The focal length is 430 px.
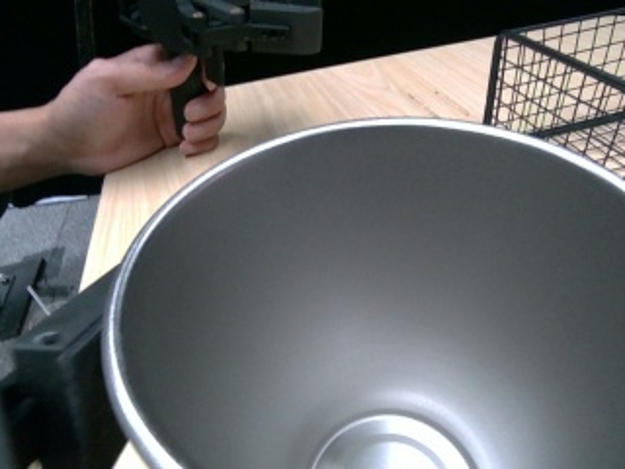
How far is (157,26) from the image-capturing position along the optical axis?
0.813ft

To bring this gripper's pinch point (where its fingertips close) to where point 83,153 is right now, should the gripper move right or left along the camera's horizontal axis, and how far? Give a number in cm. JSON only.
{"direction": "left", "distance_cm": 17.6}

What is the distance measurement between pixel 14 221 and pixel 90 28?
154.4 centimetres

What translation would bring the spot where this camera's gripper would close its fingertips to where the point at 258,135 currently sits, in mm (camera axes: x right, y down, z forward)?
(-58, -88, 240)

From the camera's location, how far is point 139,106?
12.17 inches

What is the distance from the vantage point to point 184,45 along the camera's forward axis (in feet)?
0.792

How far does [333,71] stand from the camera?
0.449m

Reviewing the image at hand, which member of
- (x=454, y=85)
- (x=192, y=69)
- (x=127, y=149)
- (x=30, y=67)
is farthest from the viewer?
(x=30, y=67)

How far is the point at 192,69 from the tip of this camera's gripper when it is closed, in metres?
0.229

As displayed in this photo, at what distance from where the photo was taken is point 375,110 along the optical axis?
365 millimetres

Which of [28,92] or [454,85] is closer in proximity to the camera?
[454,85]

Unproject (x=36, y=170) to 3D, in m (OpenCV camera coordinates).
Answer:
(-0.198, -0.046, 0.313)

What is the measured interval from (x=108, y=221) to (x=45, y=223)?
1.481 metres

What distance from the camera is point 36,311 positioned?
1.187m

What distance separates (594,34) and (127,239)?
53.5 centimetres

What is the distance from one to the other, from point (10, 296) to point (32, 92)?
1.928 feet

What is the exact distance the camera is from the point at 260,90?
0.427 m

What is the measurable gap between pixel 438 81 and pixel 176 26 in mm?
257

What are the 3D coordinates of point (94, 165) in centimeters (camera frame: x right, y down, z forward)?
(-15.9, -5.1, 31.9)

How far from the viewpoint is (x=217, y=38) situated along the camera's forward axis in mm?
229

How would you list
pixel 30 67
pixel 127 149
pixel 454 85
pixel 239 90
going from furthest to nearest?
pixel 30 67 > pixel 239 90 > pixel 454 85 > pixel 127 149

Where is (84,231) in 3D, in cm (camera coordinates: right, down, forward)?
(-76.0, -1.0, 145.8)

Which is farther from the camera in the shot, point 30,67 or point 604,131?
point 30,67

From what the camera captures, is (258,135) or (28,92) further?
(28,92)

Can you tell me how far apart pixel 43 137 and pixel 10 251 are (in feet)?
4.540

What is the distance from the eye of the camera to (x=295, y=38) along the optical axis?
0.785ft
